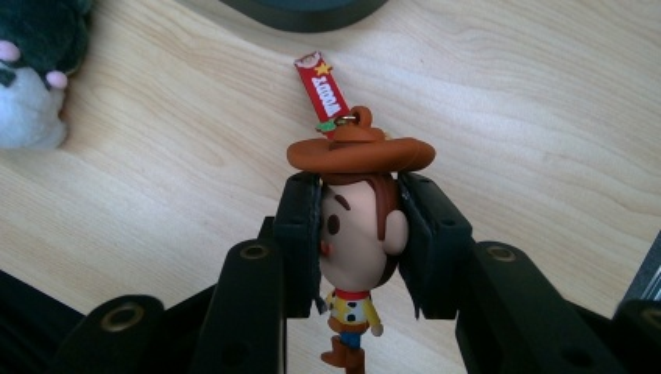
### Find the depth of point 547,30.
approximately 8.8 inches

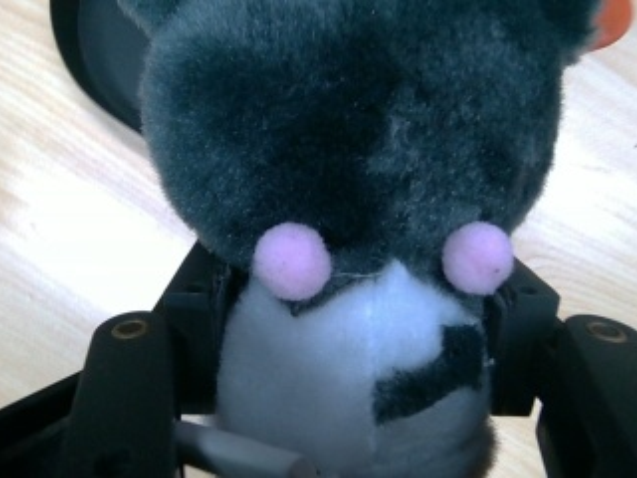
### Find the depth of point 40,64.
approximately 11.1 inches

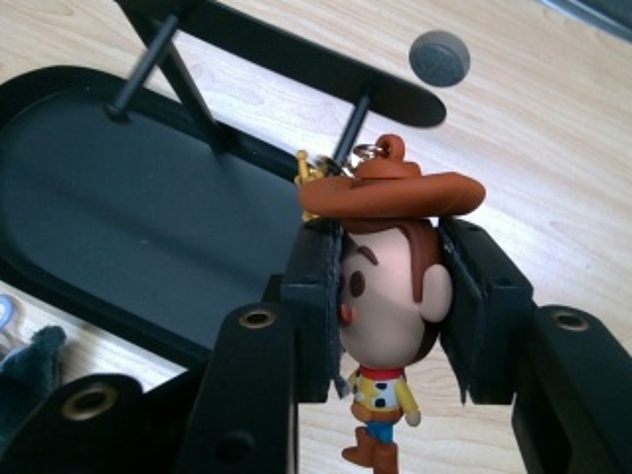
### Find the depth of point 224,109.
approximately 13.1 inches

